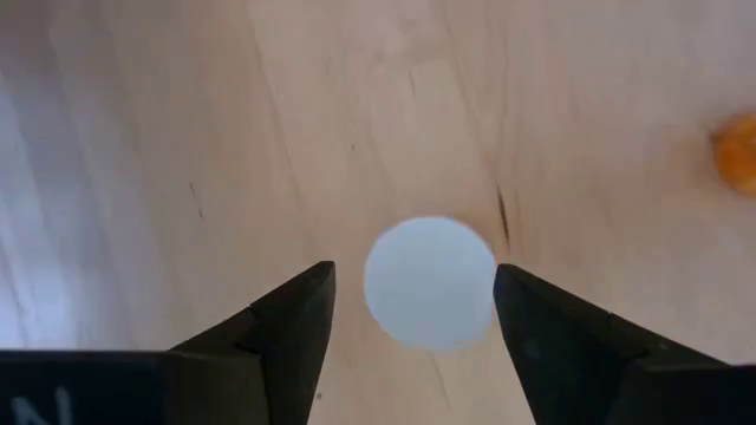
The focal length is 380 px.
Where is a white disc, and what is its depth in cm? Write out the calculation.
Pixel: (431, 263)
Edge pixels: (430, 217), (430, 348)
Span in pixels = 348 − 217 = 131 px
True span ≈ 4.0 cm
Depth = focal length × true span / span in pixels = 380 × 4.0 / 131 = 11.6 cm
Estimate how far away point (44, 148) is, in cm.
25.3
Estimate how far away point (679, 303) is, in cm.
15.9
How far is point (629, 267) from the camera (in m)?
0.16
